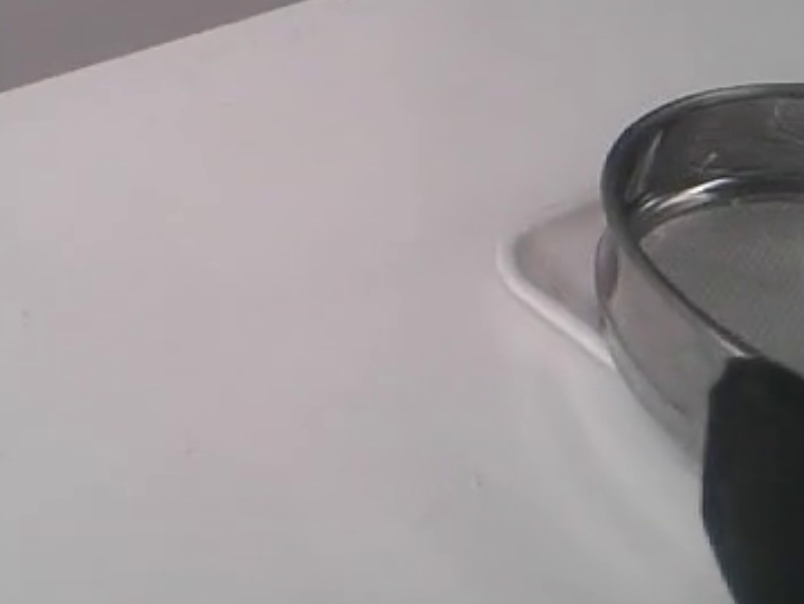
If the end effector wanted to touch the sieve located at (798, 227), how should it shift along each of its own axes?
right 196mm / down 102mm / forward 277mm
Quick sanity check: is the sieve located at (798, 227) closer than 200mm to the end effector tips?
nope
